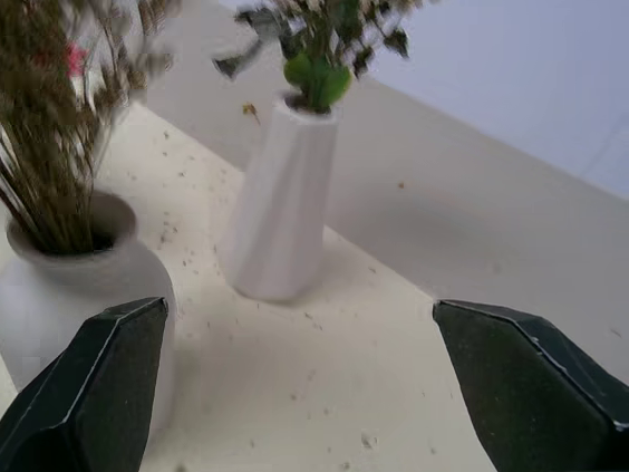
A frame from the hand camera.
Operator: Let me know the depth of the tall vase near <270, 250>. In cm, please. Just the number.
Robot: 30.2
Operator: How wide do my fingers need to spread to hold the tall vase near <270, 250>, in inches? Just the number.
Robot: 2.3
